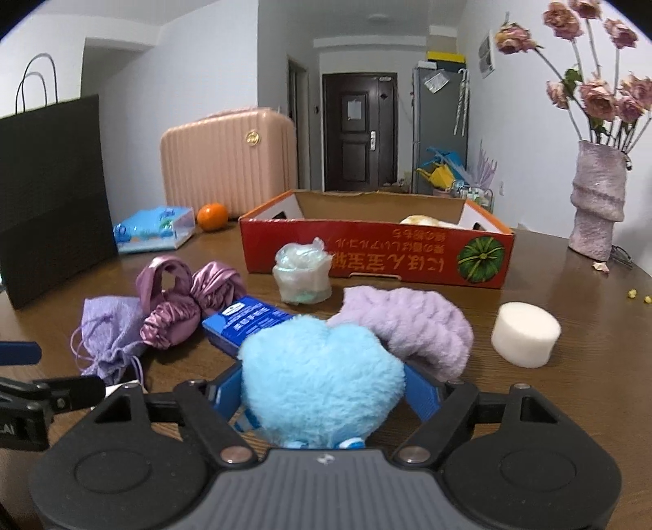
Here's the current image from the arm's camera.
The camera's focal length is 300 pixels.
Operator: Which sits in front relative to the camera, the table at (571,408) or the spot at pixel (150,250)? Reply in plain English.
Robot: Should be the table at (571,408).
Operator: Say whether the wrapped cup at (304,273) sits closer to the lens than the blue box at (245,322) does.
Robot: no
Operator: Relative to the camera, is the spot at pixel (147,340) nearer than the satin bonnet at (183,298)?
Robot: yes
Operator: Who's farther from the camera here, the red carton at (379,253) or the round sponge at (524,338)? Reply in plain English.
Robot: Farther: the red carton
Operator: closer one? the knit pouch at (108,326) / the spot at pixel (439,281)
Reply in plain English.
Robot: The knit pouch at (108,326) is closer to the camera.
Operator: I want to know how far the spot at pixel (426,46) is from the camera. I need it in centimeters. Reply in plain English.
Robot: Looks like 310.4 cm.
